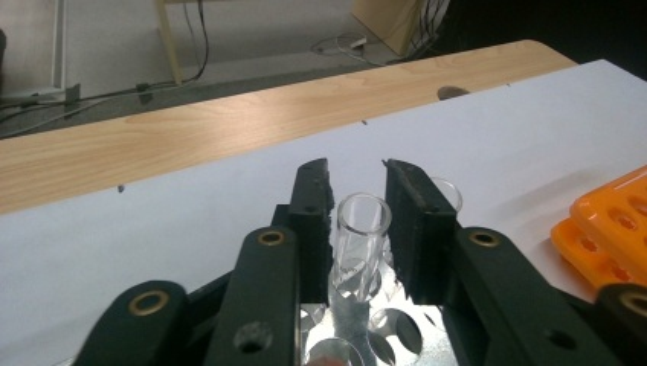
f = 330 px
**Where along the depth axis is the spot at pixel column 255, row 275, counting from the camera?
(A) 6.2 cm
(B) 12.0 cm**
(A) 6.2 cm

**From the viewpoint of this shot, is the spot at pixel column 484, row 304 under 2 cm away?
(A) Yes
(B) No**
(B) No

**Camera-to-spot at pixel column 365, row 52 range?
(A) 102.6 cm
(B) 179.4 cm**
(B) 179.4 cm

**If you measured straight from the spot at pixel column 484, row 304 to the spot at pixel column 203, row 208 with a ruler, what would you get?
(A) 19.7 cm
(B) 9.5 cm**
(A) 19.7 cm

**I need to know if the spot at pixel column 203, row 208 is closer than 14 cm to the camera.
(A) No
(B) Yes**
(A) No

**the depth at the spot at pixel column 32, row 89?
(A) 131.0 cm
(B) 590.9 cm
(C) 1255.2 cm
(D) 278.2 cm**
(A) 131.0 cm

